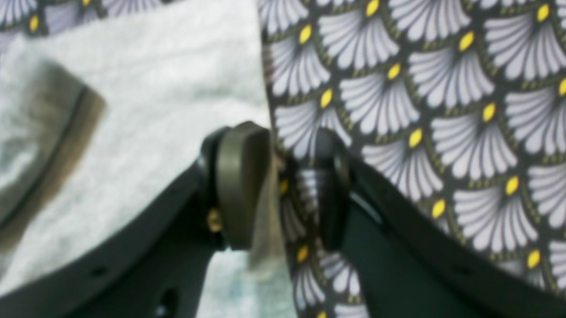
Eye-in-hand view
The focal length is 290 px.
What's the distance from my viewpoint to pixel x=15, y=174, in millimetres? 120
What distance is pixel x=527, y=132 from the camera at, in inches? 4.2
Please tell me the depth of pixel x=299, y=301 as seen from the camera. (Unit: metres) 0.115
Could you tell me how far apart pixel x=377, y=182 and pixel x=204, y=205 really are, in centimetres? 5.0
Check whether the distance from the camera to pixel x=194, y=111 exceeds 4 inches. Yep
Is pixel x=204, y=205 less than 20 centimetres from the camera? Yep
